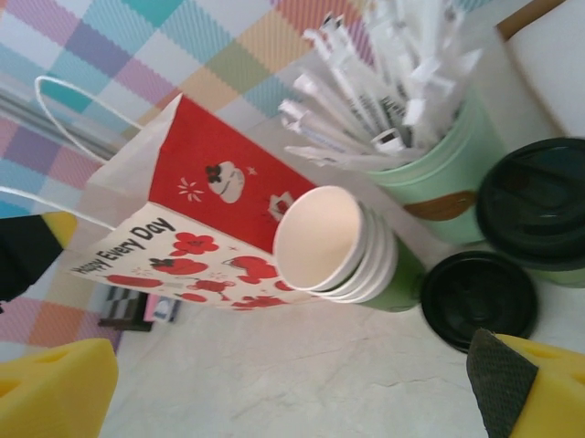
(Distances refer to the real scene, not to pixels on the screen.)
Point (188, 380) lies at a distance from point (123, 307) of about 27cm.
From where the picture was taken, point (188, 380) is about 58cm away.
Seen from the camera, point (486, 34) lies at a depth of 44cm.
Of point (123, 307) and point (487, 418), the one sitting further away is point (123, 307).
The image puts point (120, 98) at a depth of 73cm.
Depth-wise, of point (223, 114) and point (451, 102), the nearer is point (451, 102).
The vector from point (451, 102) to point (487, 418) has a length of 19cm.
